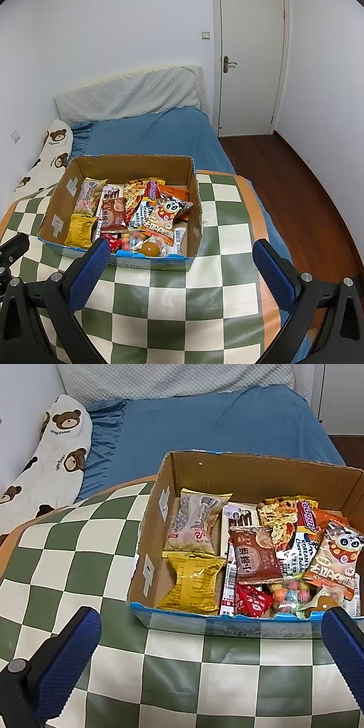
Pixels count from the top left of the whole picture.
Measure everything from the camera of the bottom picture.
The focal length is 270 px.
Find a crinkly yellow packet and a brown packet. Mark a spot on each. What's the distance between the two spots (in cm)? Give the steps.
Crinkly yellow packet: at (192, 586), depth ≈ 38.6 cm
Brown packet: at (254, 556), depth ≈ 40.8 cm
Offset in the image plane ≈ 10.2 cm
Depth offset = 40.8 - 38.6 = 2.2 cm
Total distance = sqrt(offset in the image plane^2 + depth offset^2) = sqrt(10.2^2 + 2.2^2) = 10.4 cm
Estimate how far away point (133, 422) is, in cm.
166.5
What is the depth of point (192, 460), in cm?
46.4
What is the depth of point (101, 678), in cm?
32.8
